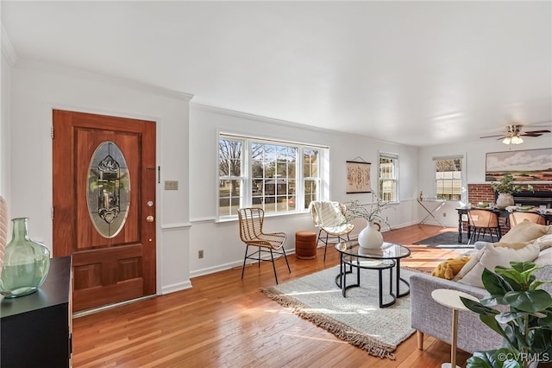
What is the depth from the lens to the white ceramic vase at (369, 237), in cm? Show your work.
Opposite edges: (370, 221), (370, 249)
True span parallel to the image plane ≈ 32.5 cm
Span in pixels = 249 − 221 = 28 px
Focal length ≈ 270 px
Depth = focal length × true span / span in pixels = 270 × 32.5 / 28 = 313.4 cm
